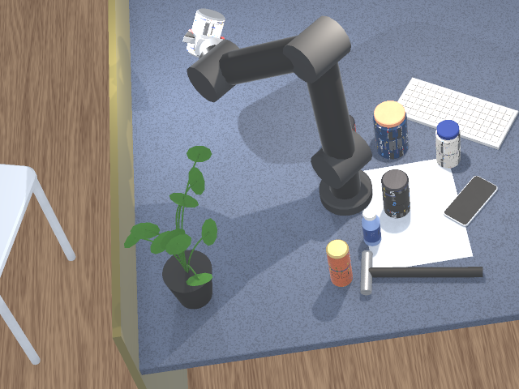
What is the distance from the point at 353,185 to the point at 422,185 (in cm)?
19.3

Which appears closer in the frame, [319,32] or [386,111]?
[319,32]

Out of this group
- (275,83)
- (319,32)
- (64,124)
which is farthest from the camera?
(64,124)

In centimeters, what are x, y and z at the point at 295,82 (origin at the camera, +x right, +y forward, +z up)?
(9.9, 314.1, 30.8)

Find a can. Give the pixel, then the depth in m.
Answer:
[396, 193], 2.742 m

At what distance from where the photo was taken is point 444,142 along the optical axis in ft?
9.218

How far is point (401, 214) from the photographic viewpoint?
2.815 metres

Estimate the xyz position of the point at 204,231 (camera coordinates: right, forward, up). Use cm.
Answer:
(-12.7, 266.6, -8.6)

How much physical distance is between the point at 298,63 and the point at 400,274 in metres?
0.583

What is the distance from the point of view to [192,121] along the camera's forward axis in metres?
3.109

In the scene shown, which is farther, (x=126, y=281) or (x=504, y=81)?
(x=504, y=81)

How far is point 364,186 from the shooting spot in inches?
112.54

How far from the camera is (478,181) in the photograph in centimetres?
285.3

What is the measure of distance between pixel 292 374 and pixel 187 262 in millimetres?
810

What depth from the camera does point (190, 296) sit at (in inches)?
105.69

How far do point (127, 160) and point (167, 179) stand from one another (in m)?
0.117

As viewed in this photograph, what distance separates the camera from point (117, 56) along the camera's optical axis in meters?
3.059

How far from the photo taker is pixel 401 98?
3036 millimetres
